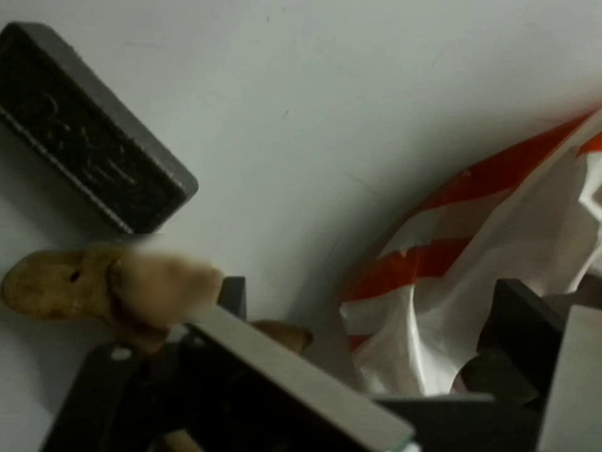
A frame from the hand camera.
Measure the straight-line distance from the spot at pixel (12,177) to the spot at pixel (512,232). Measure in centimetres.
about 29.2 cm
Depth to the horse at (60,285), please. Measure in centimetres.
about 25.5 cm
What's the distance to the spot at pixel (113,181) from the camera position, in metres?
about 0.251 m
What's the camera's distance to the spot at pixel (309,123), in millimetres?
about 266 mm
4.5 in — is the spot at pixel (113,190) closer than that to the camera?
no
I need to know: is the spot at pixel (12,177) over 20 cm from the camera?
yes
